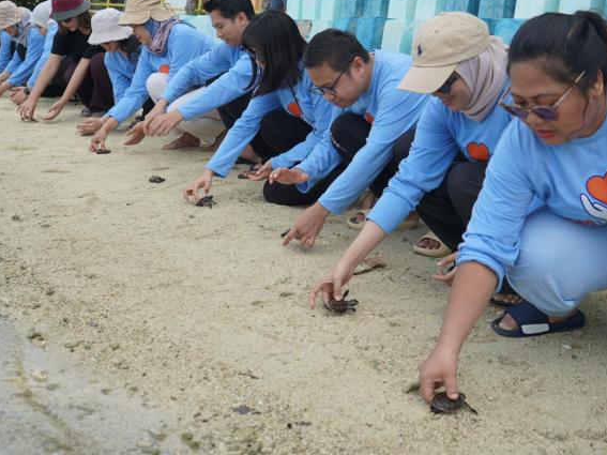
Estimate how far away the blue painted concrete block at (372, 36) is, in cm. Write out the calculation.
Opposite edges: (371, 17), (371, 50)
Real size ≈ 21.3 cm
Size in pixels = 50 - 17 = 33 px
Focal length ≈ 780 px
Distance = focal length × real size / size in pixels = 780 × 21.3 / 33 = 503.5 cm
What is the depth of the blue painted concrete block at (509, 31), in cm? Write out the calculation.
Opposite edges: (525, 19), (507, 45)
Real size ≈ 16.1 cm
Size in pixels = √((525 - 507)² + (45 - 19)²) = 32 px
Distance = focal length × real size / size in pixels = 780 × 16.1 / 32 = 392.4 cm
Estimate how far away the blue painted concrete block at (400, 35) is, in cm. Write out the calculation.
Opposite edges: (401, 19), (395, 52)
Real size ≈ 20.1 cm
Size in pixels = √((401 - 395)² + (52 - 19)²) = 34 px
Distance = focal length × real size / size in pixels = 780 × 20.1 / 34 = 461.1 cm
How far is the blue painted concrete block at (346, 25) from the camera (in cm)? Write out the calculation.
Opposite edges: (331, 26), (356, 26)
Real size ≈ 17.0 cm
Size in pixels = 356 - 331 = 25 px
Distance = focal length × real size / size in pixels = 780 × 17.0 / 25 = 530.4 cm
